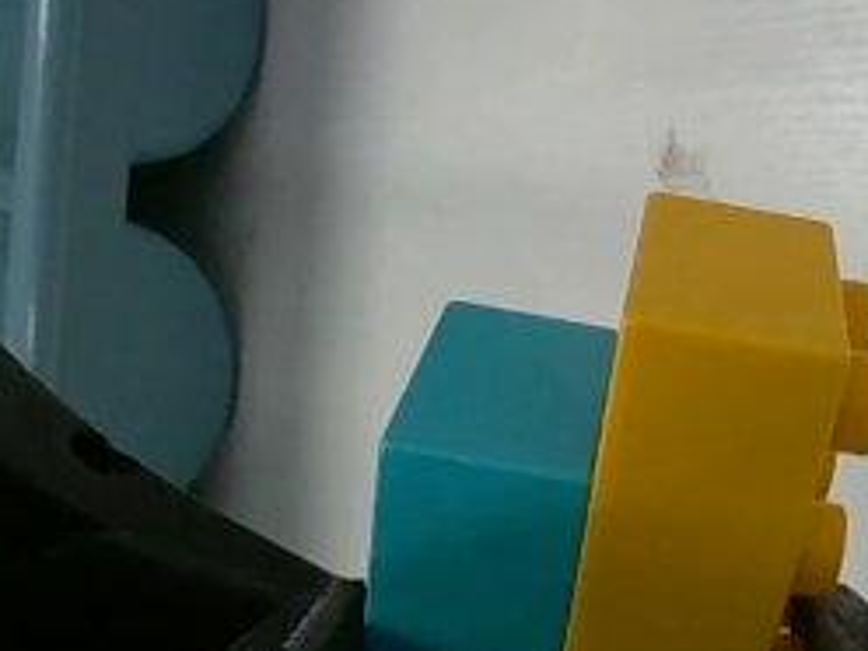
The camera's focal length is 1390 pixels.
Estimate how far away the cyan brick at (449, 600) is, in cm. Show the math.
Real size ~ 1.9 cm
Edges: (369, 593), (567, 612)
Size in the image = sqrt((567 - 369)**2 + (612 - 593)**2) = 199 px
Depth = focal length * real size / size in the image = 1390 * 1.9 / 199 = 13.3 cm
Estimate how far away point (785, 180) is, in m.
0.326
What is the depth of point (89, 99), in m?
0.403
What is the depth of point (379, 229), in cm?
43.1
